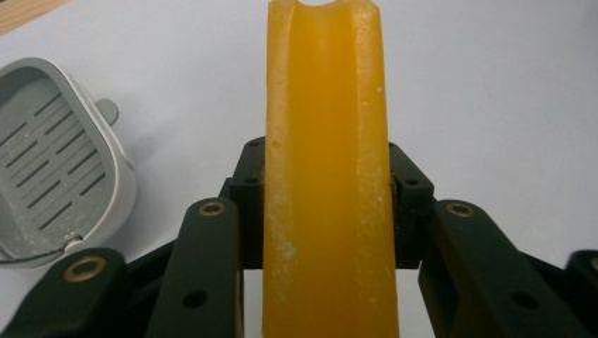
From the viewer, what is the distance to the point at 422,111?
24.1 centimetres

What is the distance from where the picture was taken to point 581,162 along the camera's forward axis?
0.766 ft

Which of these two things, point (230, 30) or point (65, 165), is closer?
point (65, 165)

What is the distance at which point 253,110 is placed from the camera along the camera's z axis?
23.9cm

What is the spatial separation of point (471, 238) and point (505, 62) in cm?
26.1

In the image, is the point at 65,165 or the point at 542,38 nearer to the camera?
the point at 65,165

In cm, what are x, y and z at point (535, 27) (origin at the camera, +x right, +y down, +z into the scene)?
(21.2, -12.8, 27.2)

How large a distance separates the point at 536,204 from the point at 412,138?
0.332ft

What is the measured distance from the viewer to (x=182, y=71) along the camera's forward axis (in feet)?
0.81

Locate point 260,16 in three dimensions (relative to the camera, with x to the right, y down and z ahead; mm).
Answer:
(-34, -134, 267)

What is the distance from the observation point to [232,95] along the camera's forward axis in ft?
0.80

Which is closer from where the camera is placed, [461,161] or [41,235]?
[41,235]

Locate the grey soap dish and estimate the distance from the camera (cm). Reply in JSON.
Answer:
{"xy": [57, 161], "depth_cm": 18.4}

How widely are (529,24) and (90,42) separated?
1.253 ft

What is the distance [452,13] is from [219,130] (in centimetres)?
23.0

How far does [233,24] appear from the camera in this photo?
10.36 inches

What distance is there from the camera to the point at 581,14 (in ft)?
0.92

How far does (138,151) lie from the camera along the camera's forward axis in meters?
0.23

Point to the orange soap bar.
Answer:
[325, 175]
